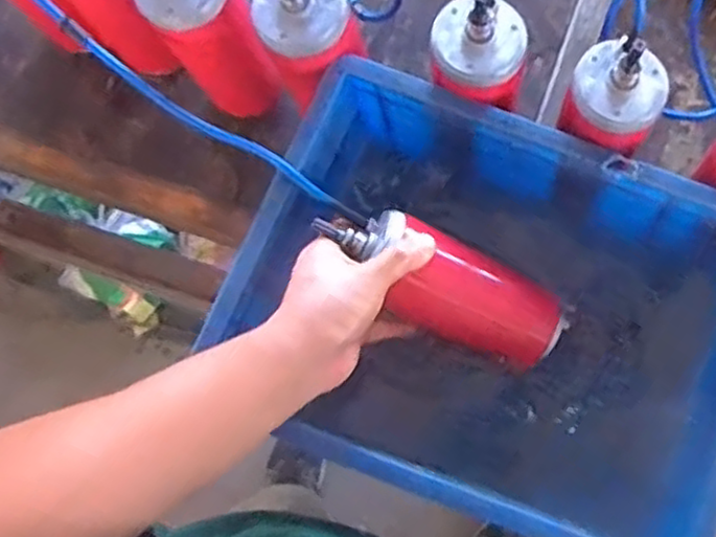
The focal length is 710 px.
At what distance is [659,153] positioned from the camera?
0.674 m

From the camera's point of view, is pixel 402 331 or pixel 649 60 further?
pixel 402 331

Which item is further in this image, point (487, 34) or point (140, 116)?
point (140, 116)

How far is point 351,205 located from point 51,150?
1.154 feet

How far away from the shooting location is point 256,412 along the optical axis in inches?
18.68

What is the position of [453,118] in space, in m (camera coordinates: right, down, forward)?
(0.083, -0.125, 0.604)

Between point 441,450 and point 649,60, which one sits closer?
point 649,60

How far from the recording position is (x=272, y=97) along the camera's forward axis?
727 millimetres

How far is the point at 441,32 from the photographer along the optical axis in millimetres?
555

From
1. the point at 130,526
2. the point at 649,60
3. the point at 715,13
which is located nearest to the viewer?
the point at 130,526

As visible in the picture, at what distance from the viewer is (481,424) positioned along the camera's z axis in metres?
0.590

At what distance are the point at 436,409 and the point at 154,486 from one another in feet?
0.782

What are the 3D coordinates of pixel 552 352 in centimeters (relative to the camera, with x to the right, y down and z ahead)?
(16.1, 6.9, 56.7)

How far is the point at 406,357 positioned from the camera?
1.945 feet

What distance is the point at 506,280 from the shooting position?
582 mm

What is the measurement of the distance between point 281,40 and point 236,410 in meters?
0.287

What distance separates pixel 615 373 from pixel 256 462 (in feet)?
3.116

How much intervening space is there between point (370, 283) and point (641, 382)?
242mm

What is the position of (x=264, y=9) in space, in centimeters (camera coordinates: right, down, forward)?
(-6.5, -19.5, 58.1)

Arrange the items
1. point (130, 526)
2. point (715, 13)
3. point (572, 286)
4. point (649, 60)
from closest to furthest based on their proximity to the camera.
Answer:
point (130, 526), point (649, 60), point (572, 286), point (715, 13)

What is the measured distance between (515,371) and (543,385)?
26 millimetres

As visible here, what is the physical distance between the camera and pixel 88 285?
139.7 centimetres

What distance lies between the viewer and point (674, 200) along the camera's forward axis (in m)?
0.527
